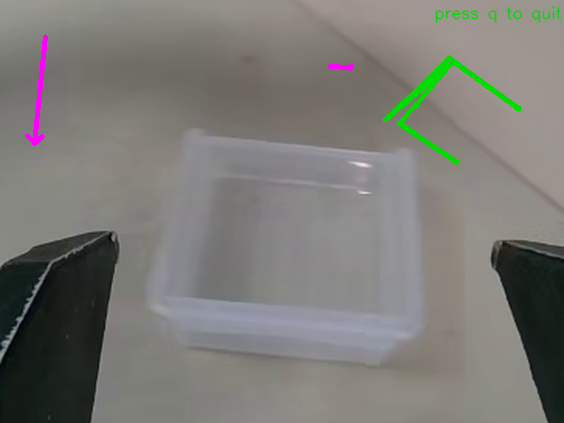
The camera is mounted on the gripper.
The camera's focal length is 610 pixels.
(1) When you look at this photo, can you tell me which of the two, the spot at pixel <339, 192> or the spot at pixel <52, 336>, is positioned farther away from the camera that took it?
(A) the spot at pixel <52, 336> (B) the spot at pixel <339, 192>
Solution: B
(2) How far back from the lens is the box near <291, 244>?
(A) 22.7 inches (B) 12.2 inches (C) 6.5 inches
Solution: B
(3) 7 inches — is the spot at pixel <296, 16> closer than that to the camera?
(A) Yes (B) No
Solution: B
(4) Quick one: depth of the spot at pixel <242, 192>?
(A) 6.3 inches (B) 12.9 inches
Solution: B
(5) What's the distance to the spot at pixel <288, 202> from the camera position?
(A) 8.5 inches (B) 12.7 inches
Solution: B
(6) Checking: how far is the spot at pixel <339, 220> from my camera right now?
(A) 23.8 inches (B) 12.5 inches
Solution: B
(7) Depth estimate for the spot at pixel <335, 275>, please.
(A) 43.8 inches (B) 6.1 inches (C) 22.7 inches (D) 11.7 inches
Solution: D
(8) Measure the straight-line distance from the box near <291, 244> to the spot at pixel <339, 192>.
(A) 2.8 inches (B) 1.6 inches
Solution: B
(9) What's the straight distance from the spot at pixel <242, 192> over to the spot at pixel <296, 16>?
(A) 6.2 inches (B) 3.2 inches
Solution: A
